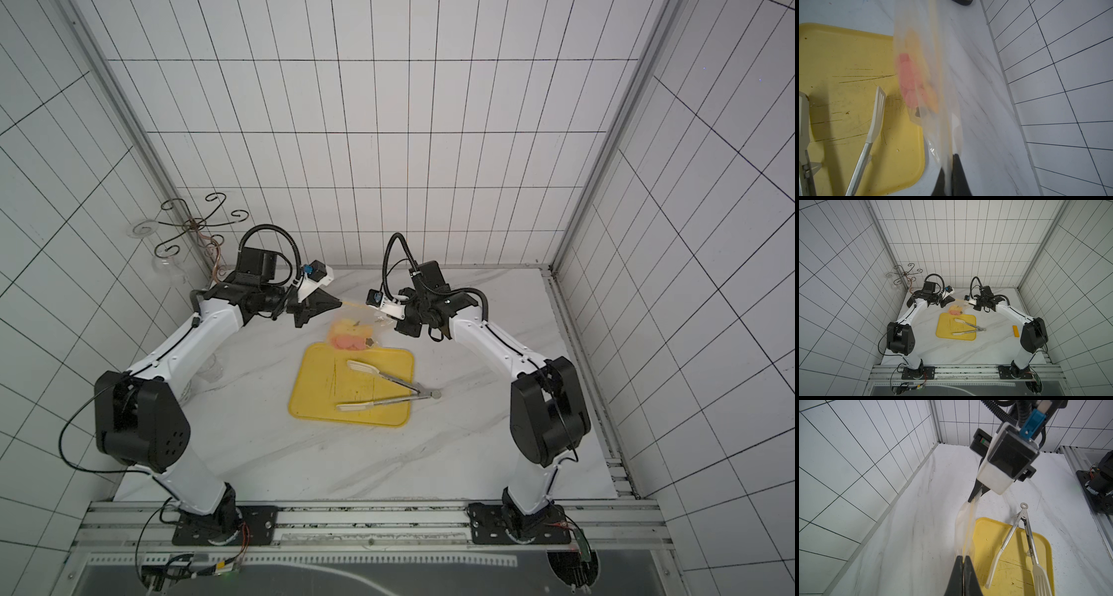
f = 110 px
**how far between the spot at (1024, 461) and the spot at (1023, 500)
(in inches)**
roughly 14.9 inches

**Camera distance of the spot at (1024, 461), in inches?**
roughly 3.2 inches

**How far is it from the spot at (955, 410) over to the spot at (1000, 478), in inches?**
roughly 27.1 inches

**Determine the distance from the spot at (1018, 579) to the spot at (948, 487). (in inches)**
roughly 14.3 inches

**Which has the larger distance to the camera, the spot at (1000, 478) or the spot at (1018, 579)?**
the spot at (1018, 579)

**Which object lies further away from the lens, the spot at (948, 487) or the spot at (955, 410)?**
the spot at (955, 410)

